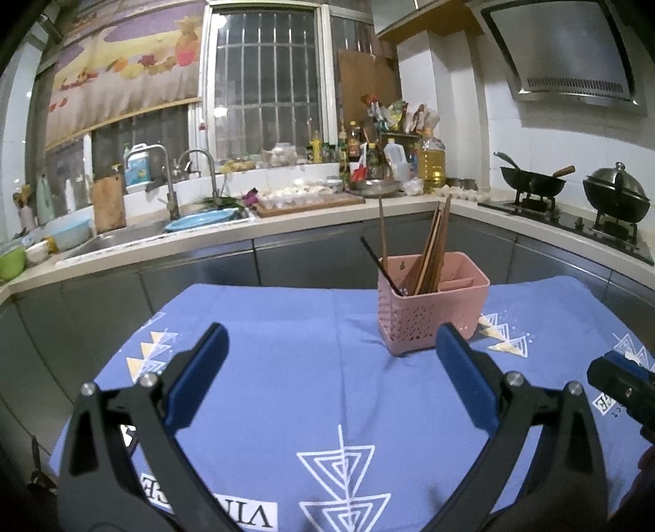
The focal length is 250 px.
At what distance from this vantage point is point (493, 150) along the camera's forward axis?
1102 mm

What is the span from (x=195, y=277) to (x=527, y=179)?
1.166 m

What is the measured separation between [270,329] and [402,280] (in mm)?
237

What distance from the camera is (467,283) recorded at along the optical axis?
1.194 feet

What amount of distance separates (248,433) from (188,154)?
1.265m

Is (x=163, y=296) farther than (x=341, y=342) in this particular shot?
Yes

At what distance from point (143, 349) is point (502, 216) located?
1029 millimetres

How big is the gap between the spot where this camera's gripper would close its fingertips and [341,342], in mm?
268

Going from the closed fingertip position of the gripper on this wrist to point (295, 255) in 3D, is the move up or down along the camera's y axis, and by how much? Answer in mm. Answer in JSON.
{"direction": "up", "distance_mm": 46}

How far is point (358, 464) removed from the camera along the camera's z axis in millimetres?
195

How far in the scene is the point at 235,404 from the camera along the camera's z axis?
0.264 m

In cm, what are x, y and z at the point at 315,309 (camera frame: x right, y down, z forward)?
(-3.1, 9.6, 47.3)

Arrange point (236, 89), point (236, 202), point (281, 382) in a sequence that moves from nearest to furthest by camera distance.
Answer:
point (281, 382), point (236, 202), point (236, 89)

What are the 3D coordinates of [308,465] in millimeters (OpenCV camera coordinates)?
(-24, 212, 195)

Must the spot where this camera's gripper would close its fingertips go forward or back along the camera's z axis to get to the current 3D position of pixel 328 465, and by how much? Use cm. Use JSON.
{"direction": "forward", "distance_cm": 6.5}

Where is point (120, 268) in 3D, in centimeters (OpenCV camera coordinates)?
(-63.5, 2.9, 56.4)

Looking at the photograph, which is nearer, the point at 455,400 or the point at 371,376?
the point at 455,400

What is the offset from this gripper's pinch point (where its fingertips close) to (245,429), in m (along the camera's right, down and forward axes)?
(-0.100, 0.163, 0.101)

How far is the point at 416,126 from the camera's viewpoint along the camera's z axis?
1216 millimetres

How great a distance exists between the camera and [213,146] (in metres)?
1.147

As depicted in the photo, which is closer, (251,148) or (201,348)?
(201,348)

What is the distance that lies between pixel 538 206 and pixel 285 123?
139.2 cm

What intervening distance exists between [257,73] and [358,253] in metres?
1.240

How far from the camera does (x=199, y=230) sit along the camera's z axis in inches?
26.61

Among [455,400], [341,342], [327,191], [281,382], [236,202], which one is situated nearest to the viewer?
[455,400]

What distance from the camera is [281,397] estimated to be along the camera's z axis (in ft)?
0.920

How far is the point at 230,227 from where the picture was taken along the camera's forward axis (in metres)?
0.690
